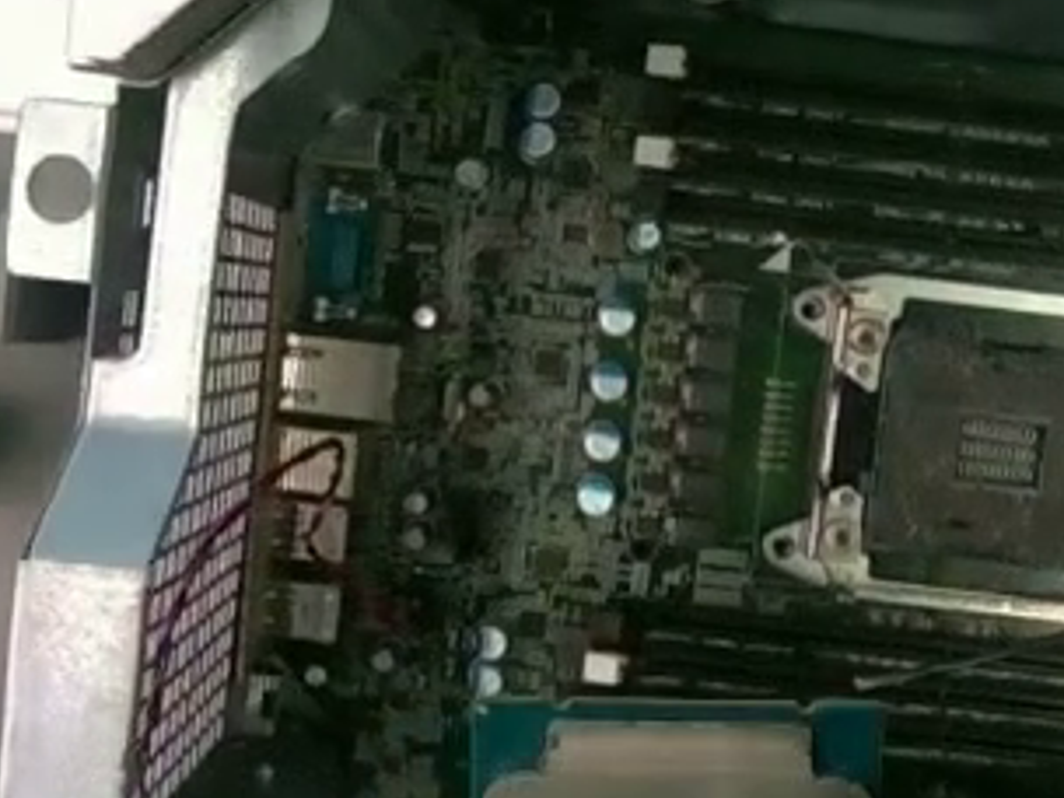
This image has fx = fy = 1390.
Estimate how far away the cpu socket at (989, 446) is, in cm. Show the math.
Real size ≈ 7.5 cm
Edges: (971, 608), (1008, 288)
Size in pixels = √((1008 − 971)² + (608 − 288)²) = 322 px
Distance = focal length × real size ÷ size in pixels = 1390 × 7.5 ÷ 322 = 32.4 cm
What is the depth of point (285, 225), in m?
0.292
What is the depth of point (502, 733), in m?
0.150
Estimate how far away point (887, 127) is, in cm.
32.2
